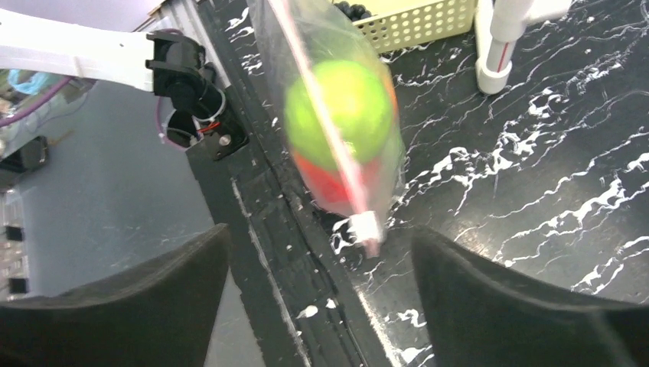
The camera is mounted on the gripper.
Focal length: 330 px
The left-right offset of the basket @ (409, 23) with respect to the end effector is 12 centimetres right.
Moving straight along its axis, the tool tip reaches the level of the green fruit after 10 centimetres.
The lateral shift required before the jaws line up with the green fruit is 2 centimetres right.
